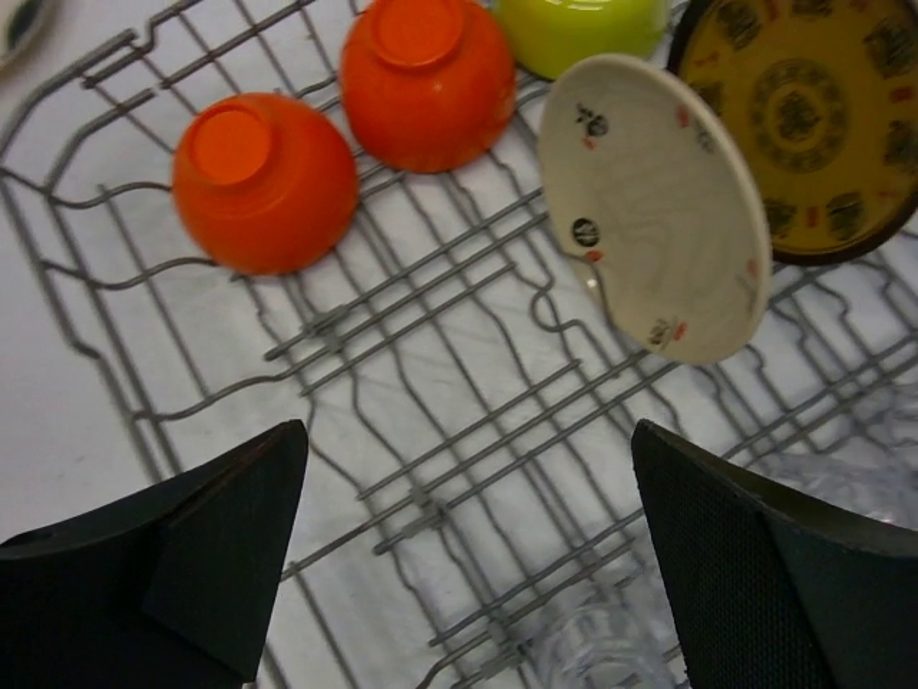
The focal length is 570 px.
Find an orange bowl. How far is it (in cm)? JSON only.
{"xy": [428, 75], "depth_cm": 29.9}
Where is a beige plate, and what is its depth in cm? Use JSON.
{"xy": [654, 204], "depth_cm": 26.7}
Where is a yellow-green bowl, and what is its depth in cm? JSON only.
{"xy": [552, 35], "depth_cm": 32.2}
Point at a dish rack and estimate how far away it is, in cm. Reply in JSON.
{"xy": [469, 398], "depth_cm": 32.8}
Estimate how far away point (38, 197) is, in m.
0.374
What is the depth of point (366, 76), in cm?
30.8
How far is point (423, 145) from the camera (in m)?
0.323
